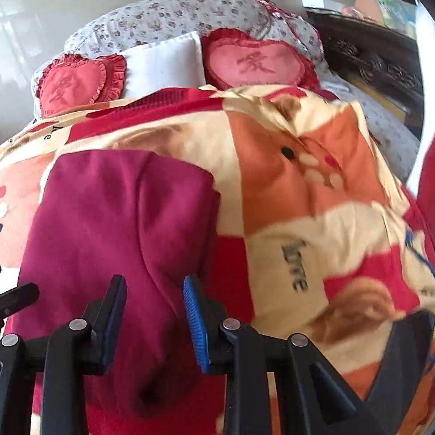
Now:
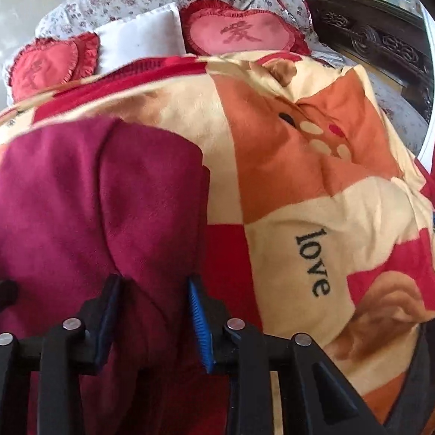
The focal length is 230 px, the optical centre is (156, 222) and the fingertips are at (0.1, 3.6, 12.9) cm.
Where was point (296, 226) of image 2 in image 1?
[283, 239]
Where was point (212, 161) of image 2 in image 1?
[223, 187]
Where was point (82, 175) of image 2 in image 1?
[126, 194]
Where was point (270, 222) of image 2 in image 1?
[264, 236]
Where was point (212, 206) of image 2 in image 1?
[220, 221]
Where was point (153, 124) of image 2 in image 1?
[179, 156]
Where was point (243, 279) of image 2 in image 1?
[240, 280]
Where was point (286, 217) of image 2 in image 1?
[277, 232]
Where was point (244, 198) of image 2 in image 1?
[246, 216]
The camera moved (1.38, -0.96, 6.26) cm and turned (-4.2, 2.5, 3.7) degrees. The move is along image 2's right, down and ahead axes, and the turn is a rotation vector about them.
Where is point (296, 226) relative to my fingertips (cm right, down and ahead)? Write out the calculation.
In image 1: (283, 239)
Lens distortion: large, but it has little effect on this depth
With the camera's turn undone = (283, 239) rotated by (4.2, -2.5, -3.7) degrees = (270, 214)
Shift in x = 270 − 296 = -26 px
Pixels from centre = 270 − 156 = 114 px
Depth = (focal length × move right − pixels from centre × move ahead) / shift = (230 × 1.38 − 114 × 6.26) / (-26) = (317.4 − 713.64) / (-26) = -396.24 / (-26) = 15.2 cm
Right of the camera ≈ 10.7 cm
Down from the camera ≈ 0.3 cm
Offset = (right, down, depth) − fingertips = (10.7, 0.3, 15.2) − (0.1, 3.6, 12.9) = (10.6, -3.3, 2.3) cm
Would the fingertips close on that exact spot? no
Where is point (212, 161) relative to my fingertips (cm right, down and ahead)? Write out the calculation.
In image 1: (223, 187)
Lens distortion: small
With the camera's turn undone = (223, 187) rotated by (4.2, -2.5, -3.7) degrees = (210, 166)
Shift in y = 166 − 161 = 5 px, too small to triangulate
Depth by eye ≈ 20.1 cm
Right of the camera ≈ 5.2 cm
Down from the camera ≈ -5.5 cm
Offset = (right, down, depth) − fingertips = (5.2, -5.5, 20.1) − (0.1, 3.6, 12.9) = (5.1, -9.1, 7.2) cm
Would the fingertips close on that exact spot? no
